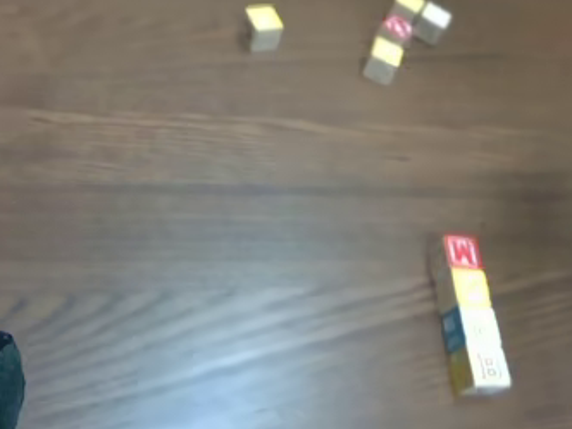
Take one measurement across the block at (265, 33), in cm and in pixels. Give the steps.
Actual span ≈ 4.5 cm
Edge pixels: (263, 3), (267, 50)
Span in pixels = sqrt((267 - 263)^2 + (50 - 3)^2) = 47 px
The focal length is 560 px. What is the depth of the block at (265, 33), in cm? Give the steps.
Depth = focal length * actual span / span in pixels = 560 * 4.5 / 47 = 53.6 cm
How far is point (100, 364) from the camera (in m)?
0.365
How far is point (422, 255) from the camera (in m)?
0.483
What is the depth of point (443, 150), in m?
0.560
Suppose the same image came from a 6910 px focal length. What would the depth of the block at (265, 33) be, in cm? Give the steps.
Depth = focal length * actual span / span in pixels = 6910 * 4.5 / 47 = 661.6 cm
